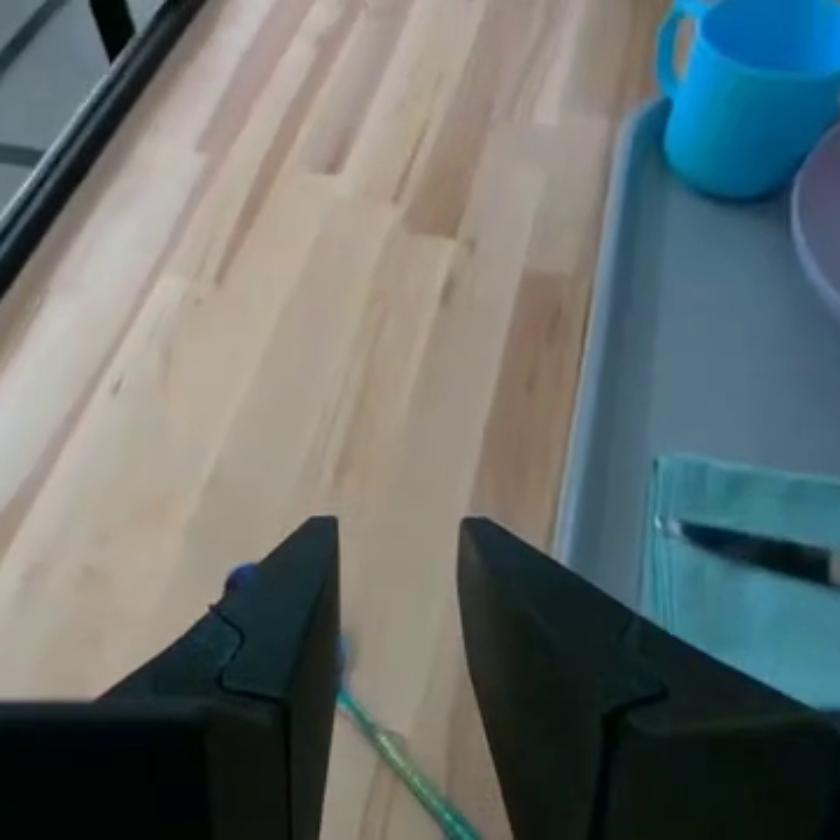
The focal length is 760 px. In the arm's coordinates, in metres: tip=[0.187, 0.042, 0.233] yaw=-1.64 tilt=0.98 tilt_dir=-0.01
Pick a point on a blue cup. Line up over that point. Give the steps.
Blue cup: at (761, 87)
Going straight down, the gripper lands at: (424, 824)
Gap right in the image ≈ 0.201 m
Gap up in the image ≈ 0.329 m
Image right, in the arm's axes = (cos(yaw), sin(yaw)) = (cos(-1.64), sin(-1.64)) = (-0.069, -0.998)
Image up, in the arm's axes = (-sin(yaw), cos(yaw)) = (0.998, -0.069)
Move = gap right × image right + gap up × image up = 0.201 × (-0.069, -0.998) + 0.329 × (0.998, -0.069) = (0.314, -0.223) m
New position = tip + move = (0.187, 0.042) + (0.314, -0.223) = (0.501, -0.181) m
Distance to move = √(0.314² + (-0.223)²) = 0.385 m
Lined up before the move (within 0.02 m)? 0.385 ≥ 0.02, so no
